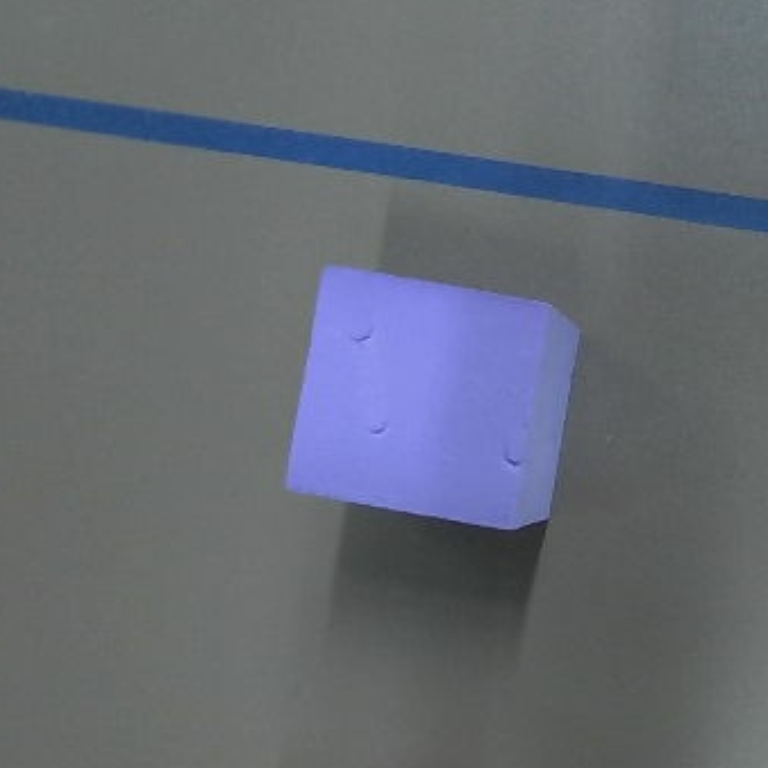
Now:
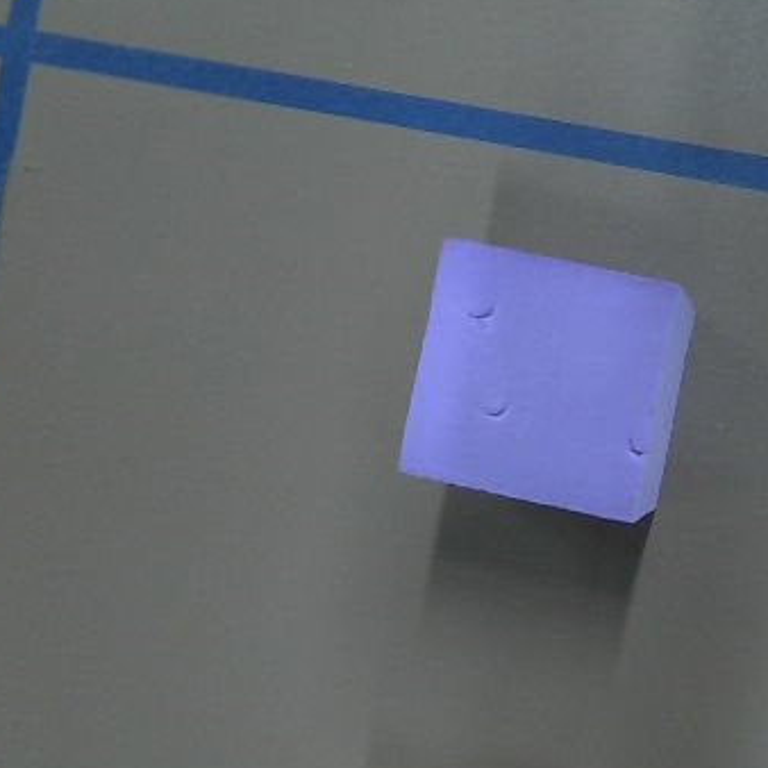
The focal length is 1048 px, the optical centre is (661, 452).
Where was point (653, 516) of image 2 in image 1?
[545, 526]
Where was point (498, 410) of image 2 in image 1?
[380, 427]
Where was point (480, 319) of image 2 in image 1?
[360, 341]
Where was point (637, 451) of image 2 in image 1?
[513, 461]
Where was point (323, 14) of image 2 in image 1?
[215, 57]
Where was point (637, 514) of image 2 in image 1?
[517, 522]
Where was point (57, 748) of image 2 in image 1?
out of view
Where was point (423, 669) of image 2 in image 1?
[329, 684]
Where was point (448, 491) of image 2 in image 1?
[347, 511]
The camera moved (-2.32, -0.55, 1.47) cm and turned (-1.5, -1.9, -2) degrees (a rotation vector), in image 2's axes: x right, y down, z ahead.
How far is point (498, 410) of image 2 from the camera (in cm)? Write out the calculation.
In image 1: (380, 427)
Lens distortion: small
With the camera's turn undone = (380, 427) rotated by (1.5, 1.9, 2) degrees = (418, 391)
Parallax in x = 418 − 498 = -80 px
Pixels from centre = 418 − 661 = -243 px
Depth = (focal length × move right − pixels from centre × move ahead) / parallax = (1048 × (-2.32) − (-243) × 1.47) / (-80) = (-2431.36 − (-357.21)) / (-80) = -2074.15 / (-80) = 25.9 cm
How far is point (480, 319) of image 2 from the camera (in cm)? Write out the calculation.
In image 1: (360, 341)
Lens distortion: small
With the camera's turn undone = (360, 341) rotated by (1.5, 1.9, 2) degrees = (401, 304)
Parallax in x = 401 − 480 = -79 px
Pixels from centre = 401 − 661 = -260 px
Depth = (focal length × move right − pixels from centre × move ahead) / parallax = (1048 × (-2.32) − (-260) × 1.47) / (-79) = (-2431.36 − (-382.2)) / (-79) = -2049.16 / (-79) = 25.9 cm
